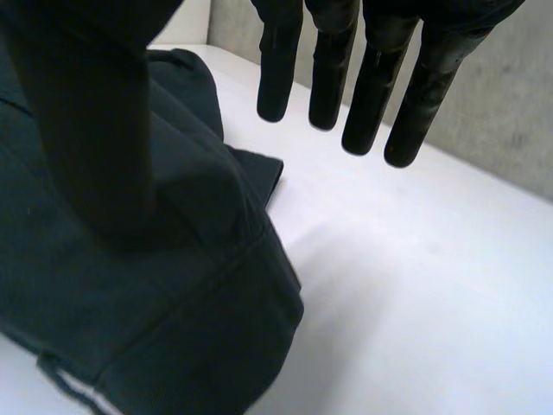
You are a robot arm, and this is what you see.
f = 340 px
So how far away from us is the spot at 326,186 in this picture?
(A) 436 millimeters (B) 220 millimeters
(A)
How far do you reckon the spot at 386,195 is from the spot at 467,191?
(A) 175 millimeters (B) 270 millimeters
(A)
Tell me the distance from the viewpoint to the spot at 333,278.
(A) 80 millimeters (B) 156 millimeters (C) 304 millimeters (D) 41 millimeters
(C)
